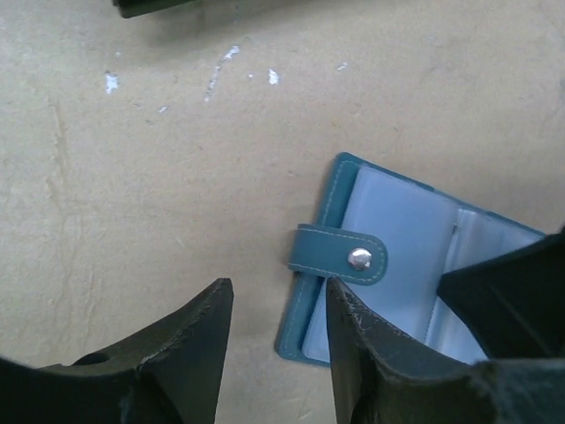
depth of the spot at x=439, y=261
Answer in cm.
The depth is 19.5 centimeters.
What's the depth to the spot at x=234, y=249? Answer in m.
Estimated at 0.178 meters.
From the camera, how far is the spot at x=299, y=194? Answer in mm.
Close to 186 millimeters.
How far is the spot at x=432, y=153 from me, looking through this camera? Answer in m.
It's about 0.206 meters away.
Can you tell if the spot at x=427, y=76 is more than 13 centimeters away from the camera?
yes
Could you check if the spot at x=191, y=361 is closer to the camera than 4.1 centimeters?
no
